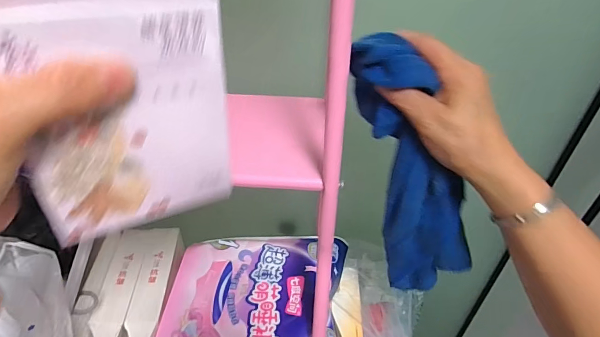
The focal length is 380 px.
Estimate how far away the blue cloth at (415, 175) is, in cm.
35.1
